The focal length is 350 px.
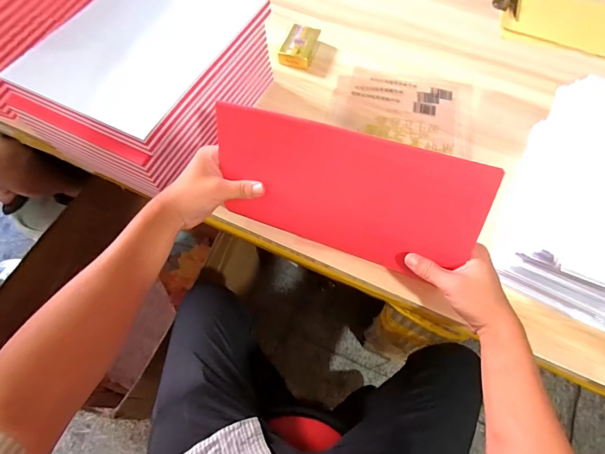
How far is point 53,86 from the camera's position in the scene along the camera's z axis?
0.43 m

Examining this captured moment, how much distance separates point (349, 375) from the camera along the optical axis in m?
1.16

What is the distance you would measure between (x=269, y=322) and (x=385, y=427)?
0.74 metres

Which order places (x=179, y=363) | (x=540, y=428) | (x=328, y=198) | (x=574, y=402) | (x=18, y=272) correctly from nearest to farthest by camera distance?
(x=540, y=428) < (x=328, y=198) < (x=179, y=363) < (x=18, y=272) < (x=574, y=402)

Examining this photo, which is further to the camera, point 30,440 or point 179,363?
point 179,363

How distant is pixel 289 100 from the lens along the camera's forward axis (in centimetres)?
61.4

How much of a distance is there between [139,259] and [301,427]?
0.44 metres

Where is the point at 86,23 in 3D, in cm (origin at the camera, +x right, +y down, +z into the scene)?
(-27.8, -26.3, 48.8)

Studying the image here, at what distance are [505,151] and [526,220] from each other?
125 millimetres

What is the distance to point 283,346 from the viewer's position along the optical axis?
1.20m

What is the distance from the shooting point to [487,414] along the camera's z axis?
0.34 m

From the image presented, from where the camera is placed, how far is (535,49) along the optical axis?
0.68 meters

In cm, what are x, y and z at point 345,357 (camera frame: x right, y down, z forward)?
(14.9, 44.2, 116.8)

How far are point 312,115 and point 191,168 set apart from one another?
0.868 feet

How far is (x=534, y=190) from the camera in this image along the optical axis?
49.7 centimetres

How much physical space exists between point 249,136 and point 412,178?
18.4cm

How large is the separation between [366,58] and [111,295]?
0.58 metres

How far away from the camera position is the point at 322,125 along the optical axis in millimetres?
394

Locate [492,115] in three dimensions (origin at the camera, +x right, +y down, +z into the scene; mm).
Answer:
(327, -190, 597)

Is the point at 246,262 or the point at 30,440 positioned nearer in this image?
the point at 30,440

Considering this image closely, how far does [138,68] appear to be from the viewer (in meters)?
0.49

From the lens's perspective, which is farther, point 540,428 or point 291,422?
point 291,422

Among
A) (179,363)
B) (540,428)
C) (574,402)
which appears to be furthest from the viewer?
(574,402)
